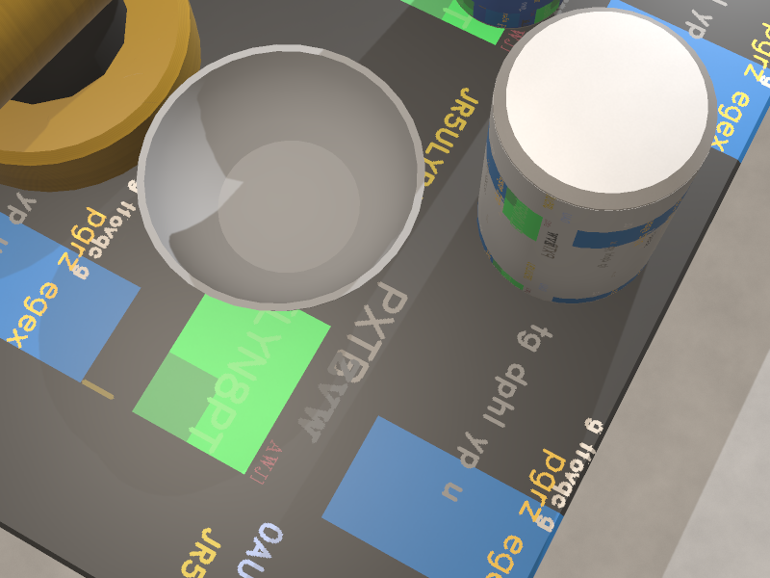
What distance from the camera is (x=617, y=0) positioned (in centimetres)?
53.6

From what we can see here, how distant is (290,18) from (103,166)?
108mm

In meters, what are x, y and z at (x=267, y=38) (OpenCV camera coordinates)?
(-0.052, -0.110, 0.533)

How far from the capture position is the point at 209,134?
502mm

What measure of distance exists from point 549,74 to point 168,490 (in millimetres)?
215

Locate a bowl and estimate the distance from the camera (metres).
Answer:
(280, 177), 0.508 metres

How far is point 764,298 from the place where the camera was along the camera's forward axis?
1.21m

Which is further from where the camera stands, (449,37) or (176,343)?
(449,37)

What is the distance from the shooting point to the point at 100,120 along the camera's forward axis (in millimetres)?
484

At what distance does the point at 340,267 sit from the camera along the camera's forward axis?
1.607ft

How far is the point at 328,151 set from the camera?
51.2cm

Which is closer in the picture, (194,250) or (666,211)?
(666,211)

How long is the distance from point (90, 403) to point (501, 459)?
0.538 ft

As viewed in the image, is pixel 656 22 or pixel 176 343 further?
pixel 176 343

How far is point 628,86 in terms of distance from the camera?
40.1cm

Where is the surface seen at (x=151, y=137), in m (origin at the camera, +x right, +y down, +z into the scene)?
(-0.091, -0.059, 0.478)

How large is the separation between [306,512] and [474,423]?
0.07m

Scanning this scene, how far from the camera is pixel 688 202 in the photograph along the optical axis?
1.659 feet
